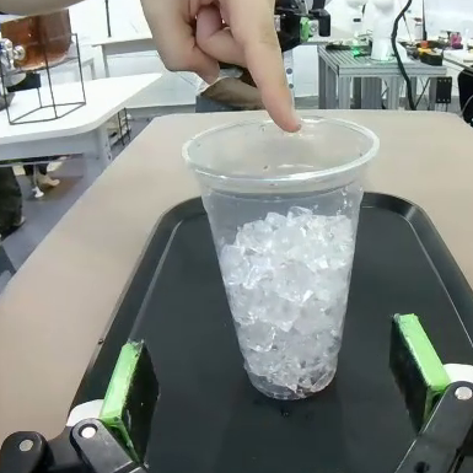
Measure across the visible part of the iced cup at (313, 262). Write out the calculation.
Actual size ≈ 13.2 cm
Edges: (274, 125), (339, 349)
Size in pixels = √((339 − 274)² + (349 − 125)²) = 233 px
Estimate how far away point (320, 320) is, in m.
0.222
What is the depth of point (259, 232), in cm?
19.0
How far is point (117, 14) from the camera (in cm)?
358.2
